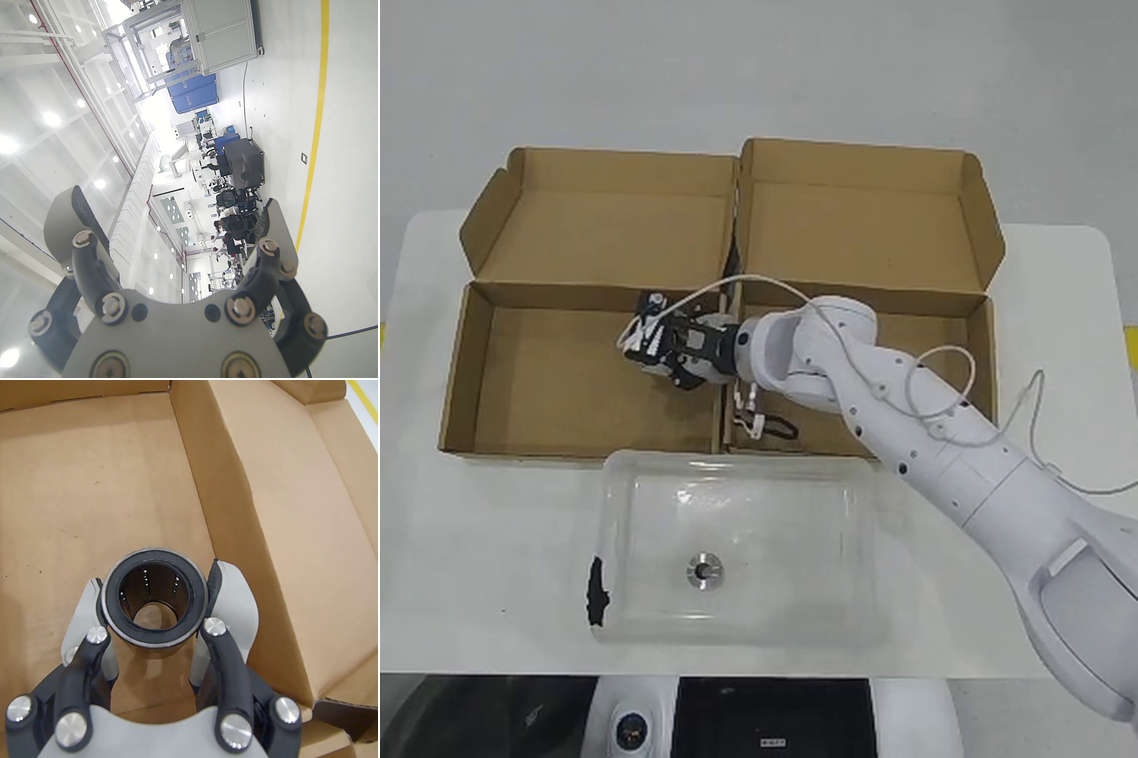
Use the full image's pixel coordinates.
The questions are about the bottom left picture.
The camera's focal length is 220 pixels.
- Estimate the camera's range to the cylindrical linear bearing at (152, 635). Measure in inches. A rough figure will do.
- 4 in
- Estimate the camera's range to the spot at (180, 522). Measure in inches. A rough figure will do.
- 8 in
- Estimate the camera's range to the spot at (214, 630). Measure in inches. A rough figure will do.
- 3 in
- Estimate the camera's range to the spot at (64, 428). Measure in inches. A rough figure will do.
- 8 in
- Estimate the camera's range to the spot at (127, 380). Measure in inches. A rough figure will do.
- 9 in
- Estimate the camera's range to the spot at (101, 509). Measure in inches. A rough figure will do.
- 8 in
